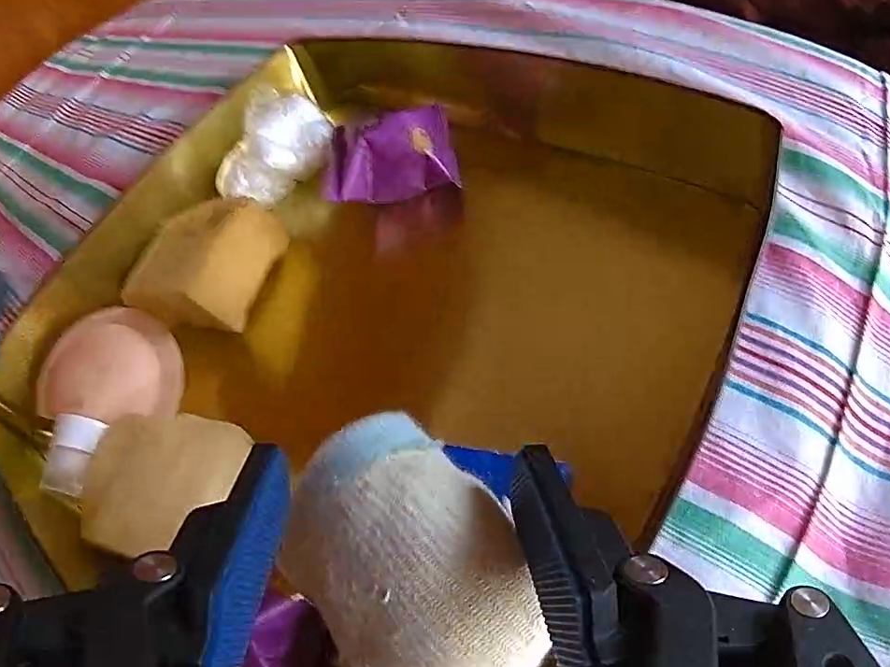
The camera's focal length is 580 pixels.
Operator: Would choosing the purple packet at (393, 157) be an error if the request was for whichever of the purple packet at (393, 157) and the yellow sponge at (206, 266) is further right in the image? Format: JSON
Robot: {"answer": "no"}
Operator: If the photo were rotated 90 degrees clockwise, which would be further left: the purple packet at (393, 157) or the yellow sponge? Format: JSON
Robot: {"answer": "the yellow sponge"}
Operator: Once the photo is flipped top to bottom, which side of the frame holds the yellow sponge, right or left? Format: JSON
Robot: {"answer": "left"}
